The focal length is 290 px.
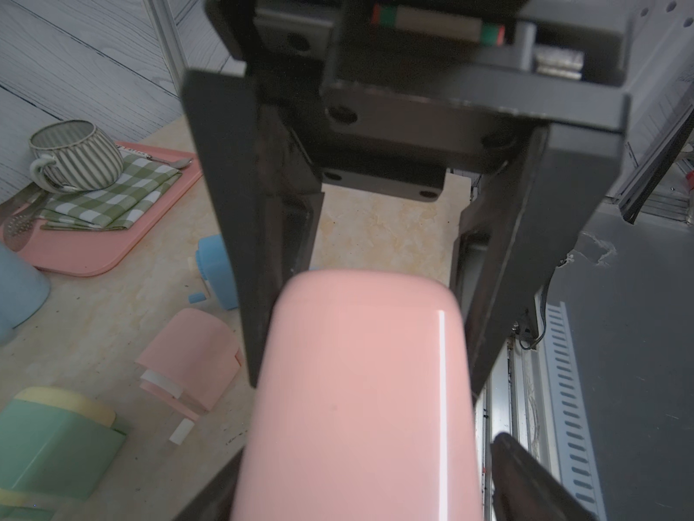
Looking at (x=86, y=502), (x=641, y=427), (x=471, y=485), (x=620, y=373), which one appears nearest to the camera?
(x=471, y=485)

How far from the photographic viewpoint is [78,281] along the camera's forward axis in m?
0.408

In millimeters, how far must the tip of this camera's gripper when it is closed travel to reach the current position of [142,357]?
248

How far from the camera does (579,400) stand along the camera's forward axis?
0.308m

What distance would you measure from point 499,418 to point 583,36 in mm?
334

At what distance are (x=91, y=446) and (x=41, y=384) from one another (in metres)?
0.130

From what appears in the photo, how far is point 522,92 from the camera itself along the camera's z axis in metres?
0.059

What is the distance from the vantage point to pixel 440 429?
0.194 feet

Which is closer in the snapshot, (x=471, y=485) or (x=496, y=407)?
(x=471, y=485)

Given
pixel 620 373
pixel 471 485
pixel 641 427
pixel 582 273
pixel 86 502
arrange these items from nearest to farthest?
pixel 471 485
pixel 86 502
pixel 641 427
pixel 620 373
pixel 582 273

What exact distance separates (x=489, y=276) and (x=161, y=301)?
16.45 inches

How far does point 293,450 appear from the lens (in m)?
0.059

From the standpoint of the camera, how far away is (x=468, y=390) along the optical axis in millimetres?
65

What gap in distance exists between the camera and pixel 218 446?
281 mm

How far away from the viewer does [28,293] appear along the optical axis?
36.9cm

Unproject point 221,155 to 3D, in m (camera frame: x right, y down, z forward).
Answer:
(-0.027, -0.021, 0.068)

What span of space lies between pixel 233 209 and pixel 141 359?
0.254m

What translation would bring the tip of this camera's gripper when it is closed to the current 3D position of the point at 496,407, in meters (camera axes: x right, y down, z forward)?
(0.158, 0.098, 0.212)

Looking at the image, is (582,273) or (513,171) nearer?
(513,171)

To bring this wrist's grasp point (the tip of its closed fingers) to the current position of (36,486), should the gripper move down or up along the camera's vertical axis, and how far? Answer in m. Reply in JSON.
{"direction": "down", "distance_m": 0.088}

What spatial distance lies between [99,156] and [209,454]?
45.2 cm

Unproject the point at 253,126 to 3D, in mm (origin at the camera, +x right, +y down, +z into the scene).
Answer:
(-20, -27, 67)

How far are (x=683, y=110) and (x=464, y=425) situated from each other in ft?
2.371

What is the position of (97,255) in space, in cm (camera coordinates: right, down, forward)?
(-33.8, -0.5, 43.3)

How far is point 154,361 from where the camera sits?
257 millimetres

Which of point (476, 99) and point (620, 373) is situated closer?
point (476, 99)

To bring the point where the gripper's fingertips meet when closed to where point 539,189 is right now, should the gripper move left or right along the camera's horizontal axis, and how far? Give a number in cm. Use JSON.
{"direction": "right", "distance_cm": 3.4}
